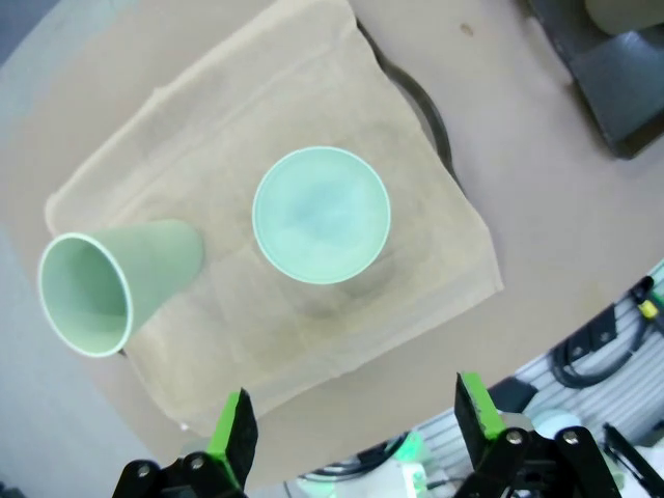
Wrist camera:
1. need width of the bowl at pixel x=321, y=214
Use centimeters. No need to be exact.
11
2. Measure the mat at pixel x=249, y=114 to the tumbler at pixel x=109, y=285, straight line. Use centimeters. No need to be exact.
21
